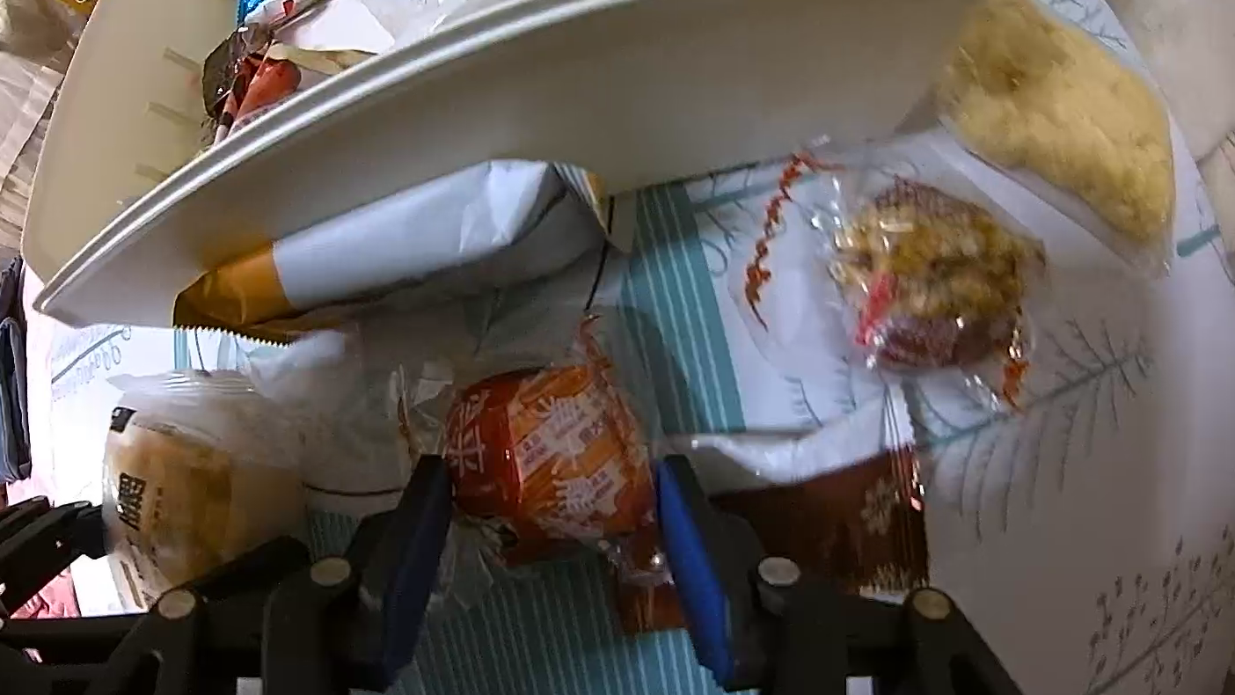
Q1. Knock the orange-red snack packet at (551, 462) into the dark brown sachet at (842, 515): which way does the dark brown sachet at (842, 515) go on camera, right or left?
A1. right

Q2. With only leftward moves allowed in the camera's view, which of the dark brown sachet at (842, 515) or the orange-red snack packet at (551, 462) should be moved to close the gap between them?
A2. the dark brown sachet

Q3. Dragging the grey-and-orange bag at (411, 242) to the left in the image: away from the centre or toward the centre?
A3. away from the centre

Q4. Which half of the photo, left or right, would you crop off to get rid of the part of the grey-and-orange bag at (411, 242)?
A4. left

